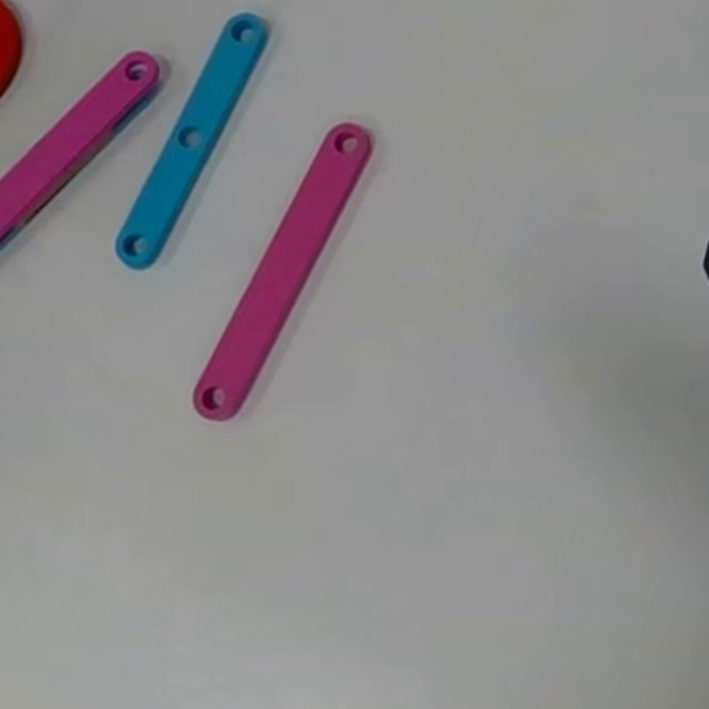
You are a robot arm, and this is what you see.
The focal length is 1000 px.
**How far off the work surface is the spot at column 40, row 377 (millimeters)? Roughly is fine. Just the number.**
0

